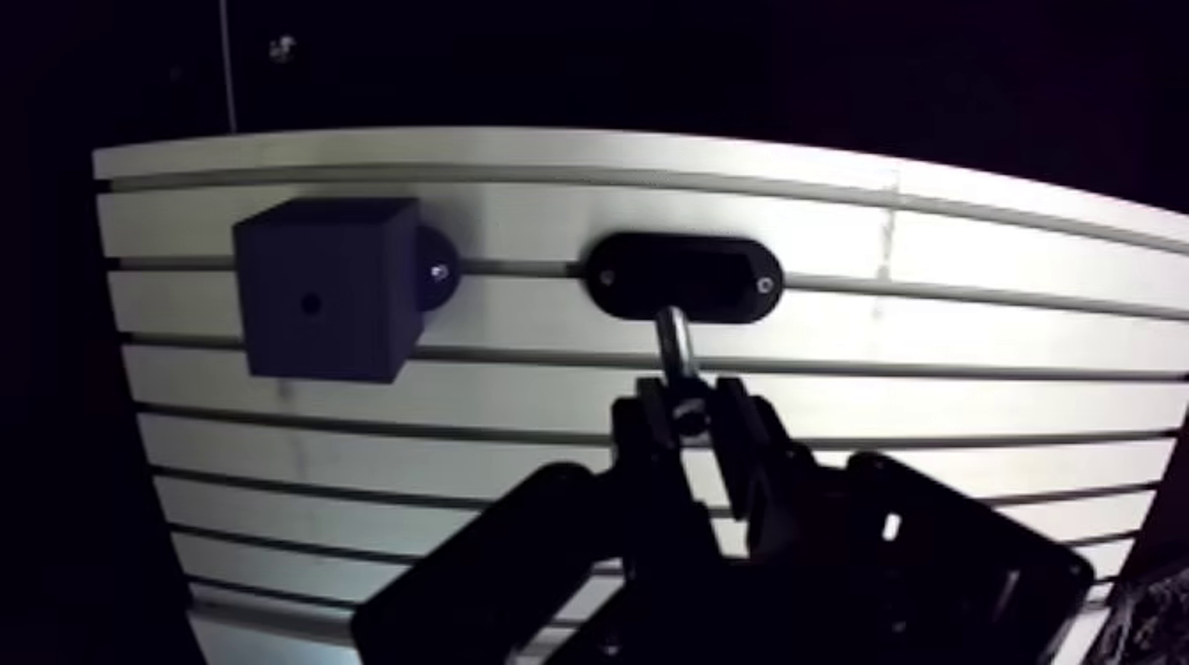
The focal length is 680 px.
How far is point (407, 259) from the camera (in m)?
0.320
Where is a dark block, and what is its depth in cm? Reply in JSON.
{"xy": [324, 248], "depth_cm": 28.0}
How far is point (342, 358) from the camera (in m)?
0.298
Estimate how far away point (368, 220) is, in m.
0.284
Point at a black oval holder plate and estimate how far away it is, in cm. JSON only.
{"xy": [650, 271], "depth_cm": 34.3}
